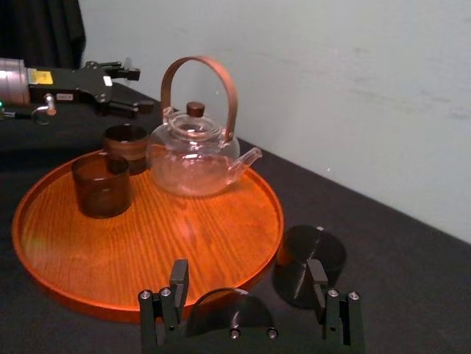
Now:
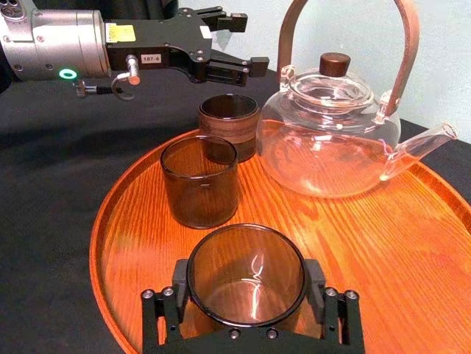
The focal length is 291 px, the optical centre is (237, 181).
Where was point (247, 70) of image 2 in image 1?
[137, 109]
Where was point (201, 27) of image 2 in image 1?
[104, 77]
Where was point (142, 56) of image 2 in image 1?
[57, 94]
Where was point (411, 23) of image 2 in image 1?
[230, 91]
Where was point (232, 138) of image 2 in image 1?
[128, 156]
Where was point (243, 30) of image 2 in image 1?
[137, 79]
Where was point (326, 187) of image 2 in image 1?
[194, 189]
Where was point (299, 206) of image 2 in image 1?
[175, 202]
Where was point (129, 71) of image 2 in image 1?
[47, 105]
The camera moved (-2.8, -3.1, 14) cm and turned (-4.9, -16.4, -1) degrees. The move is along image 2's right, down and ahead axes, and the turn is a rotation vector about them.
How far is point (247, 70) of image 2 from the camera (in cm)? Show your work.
In image 1: (137, 109)
Lens distortion: small
Corrected for the turn = (137, 109) rotated by (4.9, 16.4, 1) degrees = (224, 85)
Parallax in x = 224 - 247 = -23 px
Pixels from centre = 224 - 237 = -13 px
Depth = (focal length × move right - pixels from centre × move ahead) / parallax = (291 × (-2.8) - (-13) × 14) / (-23) = (-814.8 - (-182)) / (-23) = -632.8 / (-23) = 27.5 cm
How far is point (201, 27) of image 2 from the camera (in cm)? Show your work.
In image 1: (104, 77)
Lens distortion: small
Corrected for the turn = (104, 77) rotated by (4.9, 16.4, 1) degrees = (194, 56)
Parallax in y = 56 - 27 = 29 px
Pixels from centre = 56 - 181 = -125 px
Depth = (focal length × move down - pixels from centre × move ahead) / parallax = (291 × (-3.1) - (-125) × 14) / 29 = (-902.1 - (-1750)) / 29 = 847.9 / 29 = 29.2 cm
